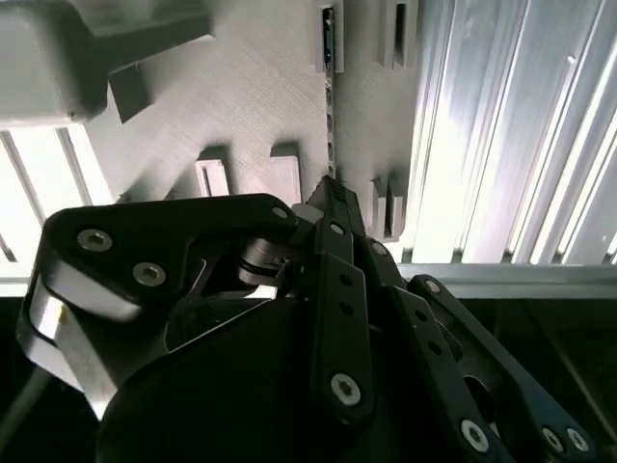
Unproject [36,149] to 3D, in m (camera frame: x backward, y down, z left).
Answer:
(-0.255, -0.053, 0.183)

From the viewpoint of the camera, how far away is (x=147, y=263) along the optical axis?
0.253ft

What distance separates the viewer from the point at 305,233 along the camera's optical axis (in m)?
0.127

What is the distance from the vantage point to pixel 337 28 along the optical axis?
18.6 cm

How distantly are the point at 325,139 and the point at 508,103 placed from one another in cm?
11.4

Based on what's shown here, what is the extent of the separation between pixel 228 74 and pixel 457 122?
0.469ft

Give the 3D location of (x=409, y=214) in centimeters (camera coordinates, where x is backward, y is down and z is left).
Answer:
(-27.6, -1.0, -7.3)

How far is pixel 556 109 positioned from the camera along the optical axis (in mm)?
234

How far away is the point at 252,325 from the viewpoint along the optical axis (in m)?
0.079

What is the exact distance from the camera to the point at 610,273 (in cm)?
30.1

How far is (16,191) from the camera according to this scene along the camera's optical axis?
0.272m

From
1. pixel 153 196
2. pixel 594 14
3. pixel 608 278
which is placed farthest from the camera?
pixel 608 278

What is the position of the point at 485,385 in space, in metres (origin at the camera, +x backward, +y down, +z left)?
(-0.099, 0.041, -0.047)

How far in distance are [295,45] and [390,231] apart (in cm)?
12.8

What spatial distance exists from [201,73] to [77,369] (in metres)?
0.188

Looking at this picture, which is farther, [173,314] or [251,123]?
[251,123]

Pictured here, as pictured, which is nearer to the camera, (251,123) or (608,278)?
(251,123)

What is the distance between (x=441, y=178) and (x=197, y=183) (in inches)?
6.53

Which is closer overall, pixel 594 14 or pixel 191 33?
pixel 191 33

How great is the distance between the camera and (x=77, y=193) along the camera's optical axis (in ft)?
0.894

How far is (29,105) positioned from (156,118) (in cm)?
14.6

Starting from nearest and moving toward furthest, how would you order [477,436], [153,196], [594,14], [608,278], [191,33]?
[477,436]
[191,33]
[594,14]
[153,196]
[608,278]

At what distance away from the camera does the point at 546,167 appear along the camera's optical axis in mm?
254
